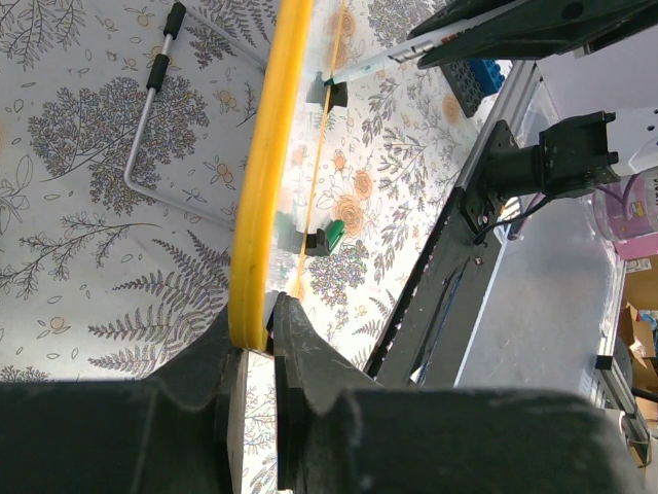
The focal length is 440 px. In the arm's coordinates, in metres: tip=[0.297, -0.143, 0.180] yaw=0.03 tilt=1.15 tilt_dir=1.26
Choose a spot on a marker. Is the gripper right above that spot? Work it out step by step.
Marker: at (415, 46)
Spot straight below the gripper: (110, 315)
Gap right in the image ≈ 0.108 m
Gap up in the image ≈ 0.147 m
Image right, in the arm's axes = (cos(yaw), sin(yaw)) = (cos(0.03), sin(0.03)) = (1.000, 0.030)
Image up, in the arm's axes = (-sin(yaw), cos(yaw)) = (-0.030, 1.000)
Move = gap right · image right + gap up · image up = 0.108 · (1.000, 0.030) + 0.147 · (-0.030, 1.000) = (0.104, 0.150) m
Target = tip + move = (0.297, -0.143) + (0.104, 0.150) = (0.401, 0.007) m
Distance to move = √(0.104² + 0.150²) = 0.183 m
Lined up (within 0.02 m)? 0.183 ≥ 0.02, so no
